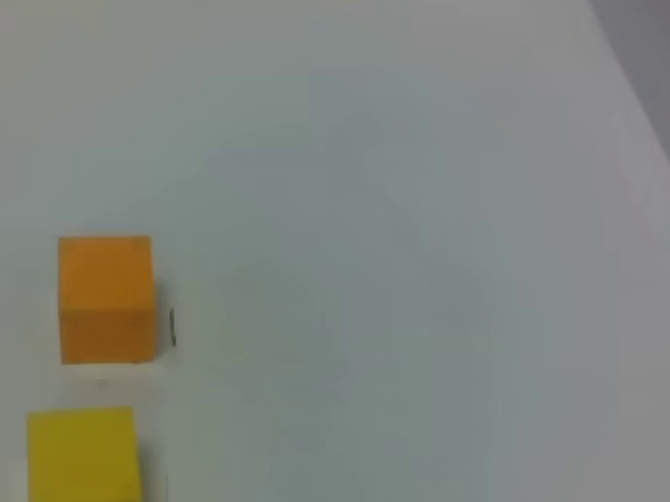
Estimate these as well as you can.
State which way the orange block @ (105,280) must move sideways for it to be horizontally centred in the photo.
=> Right
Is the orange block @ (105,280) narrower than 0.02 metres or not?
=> No
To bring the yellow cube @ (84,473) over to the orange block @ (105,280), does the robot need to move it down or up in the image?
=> Up
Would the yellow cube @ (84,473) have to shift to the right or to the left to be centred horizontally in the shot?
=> Right
